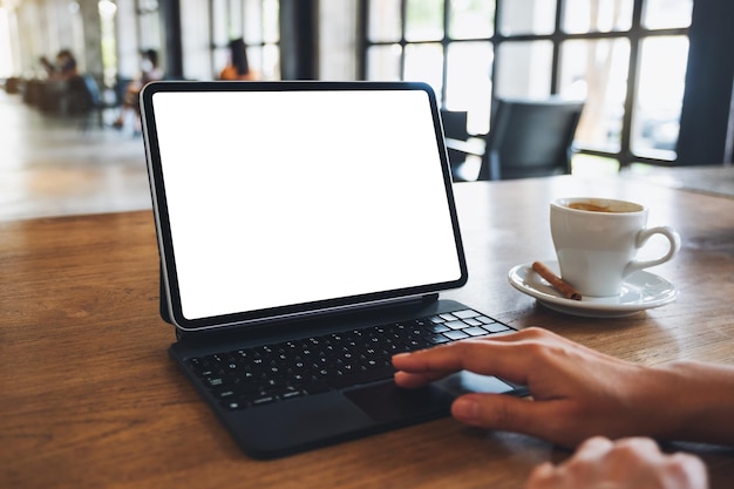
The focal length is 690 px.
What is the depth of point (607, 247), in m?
0.68
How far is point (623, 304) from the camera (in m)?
0.69
